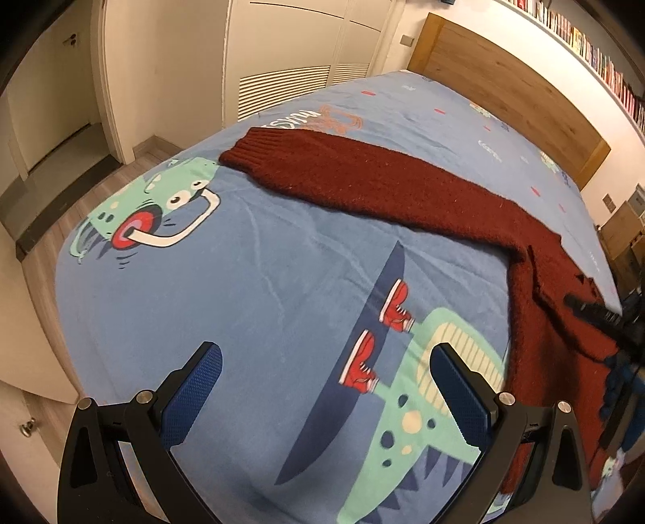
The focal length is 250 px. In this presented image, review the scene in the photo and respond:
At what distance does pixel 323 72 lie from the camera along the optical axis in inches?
37.42

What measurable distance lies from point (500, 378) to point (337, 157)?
0.323 m

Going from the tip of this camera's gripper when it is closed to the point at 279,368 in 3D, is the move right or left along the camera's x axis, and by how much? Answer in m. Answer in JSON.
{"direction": "left", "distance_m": 0.033}

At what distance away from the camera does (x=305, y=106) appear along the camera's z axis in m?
0.417

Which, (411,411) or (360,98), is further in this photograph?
(360,98)

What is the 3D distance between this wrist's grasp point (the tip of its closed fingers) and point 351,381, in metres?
0.070

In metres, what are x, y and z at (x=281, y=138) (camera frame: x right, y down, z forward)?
(-0.059, -0.188, 0.314)

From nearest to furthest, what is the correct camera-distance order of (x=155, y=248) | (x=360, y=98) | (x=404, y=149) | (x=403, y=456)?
(x=403, y=456) → (x=155, y=248) → (x=404, y=149) → (x=360, y=98)

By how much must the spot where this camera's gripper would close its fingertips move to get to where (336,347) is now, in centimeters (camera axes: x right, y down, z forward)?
(1.0, 2.5, 5.9)

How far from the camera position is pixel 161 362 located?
0.503 ft

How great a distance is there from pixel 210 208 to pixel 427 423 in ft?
0.956

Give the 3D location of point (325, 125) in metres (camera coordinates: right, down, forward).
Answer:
(0.003, -0.242, 0.368)

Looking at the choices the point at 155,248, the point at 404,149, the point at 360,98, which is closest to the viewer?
the point at 155,248

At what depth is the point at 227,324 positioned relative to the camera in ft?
0.601

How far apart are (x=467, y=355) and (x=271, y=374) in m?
0.175

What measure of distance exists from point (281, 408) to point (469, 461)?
174 millimetres

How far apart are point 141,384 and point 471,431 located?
20.8cm

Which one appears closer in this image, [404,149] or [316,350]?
[316,350]

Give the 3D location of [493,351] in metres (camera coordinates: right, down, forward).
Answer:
(0.172, 0.081, 0.202)

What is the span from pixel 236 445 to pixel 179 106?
1149 millimetres

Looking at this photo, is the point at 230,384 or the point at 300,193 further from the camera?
the point at 300,193

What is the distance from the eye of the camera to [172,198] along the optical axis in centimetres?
24.4

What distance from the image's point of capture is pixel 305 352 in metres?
0.184

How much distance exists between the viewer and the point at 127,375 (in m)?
0.138

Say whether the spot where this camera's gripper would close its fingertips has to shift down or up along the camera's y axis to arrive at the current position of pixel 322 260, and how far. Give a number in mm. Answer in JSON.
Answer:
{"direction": "up", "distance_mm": 45}

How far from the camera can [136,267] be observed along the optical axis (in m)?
0.190

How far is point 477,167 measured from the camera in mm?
416
